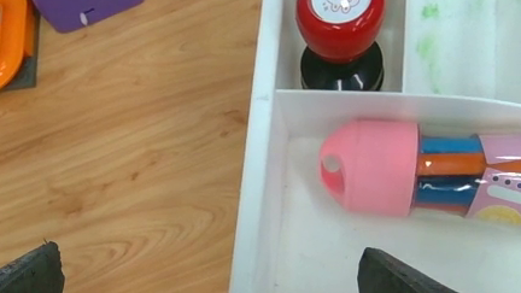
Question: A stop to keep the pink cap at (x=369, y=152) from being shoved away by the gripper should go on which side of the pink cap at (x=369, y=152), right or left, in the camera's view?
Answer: right

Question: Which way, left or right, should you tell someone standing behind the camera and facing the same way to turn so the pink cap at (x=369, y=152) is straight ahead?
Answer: right

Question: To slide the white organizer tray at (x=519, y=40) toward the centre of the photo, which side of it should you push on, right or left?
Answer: right

